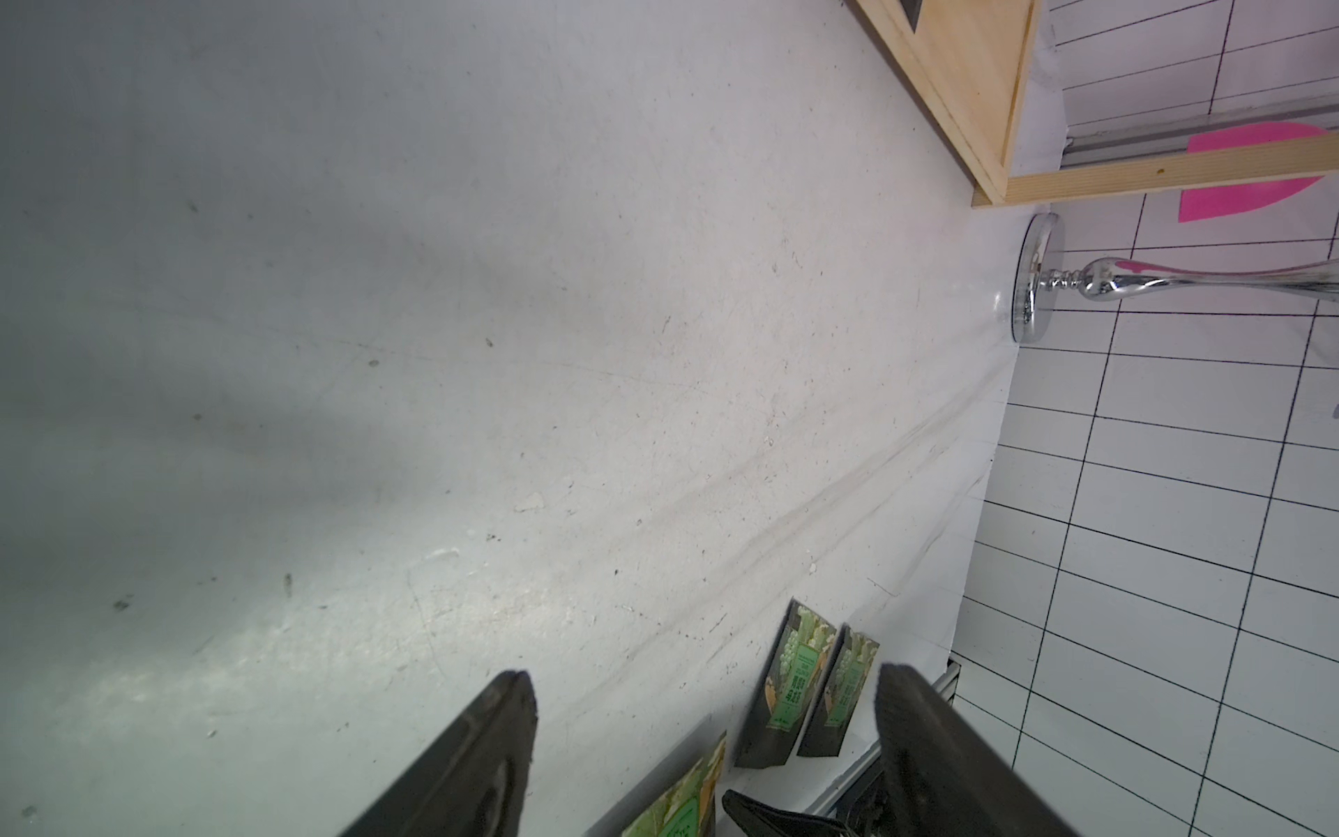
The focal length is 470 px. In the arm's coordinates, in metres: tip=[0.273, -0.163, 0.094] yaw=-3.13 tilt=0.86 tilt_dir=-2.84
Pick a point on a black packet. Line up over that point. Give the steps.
Black packet: at (802, 649)
Spot straight below the gripper: (508, 552)
Error right in the picture ≈ 0.176 m
Error up in the picture ≈ -0.132 m
Picture right, in the arm's axes = (cos(yaw), sin(yaw)) = (cos(-3.13), sin(-3.13)) = (-1.000, -0.012)
Picture up, in the arm's axes = (-sin(yaw), cos(yaw)) = (0.012, -1.000)
Move = error right × picture right + error up × picture up = 0.176 × (-1.000, -0.012) + (-0.132) × (0.012, -1.000) = (-0.178, 0.130) m
Goal = tip + move = (0.273, -0.163) + (-0.178, 0.130) = (0.095, -0.033) m
Length of the move = √((-0.178)² + 0.130²) = 0.220 m
Lined up before the move (within 0.02 m)? 0.220 ≥ 0.02, so no
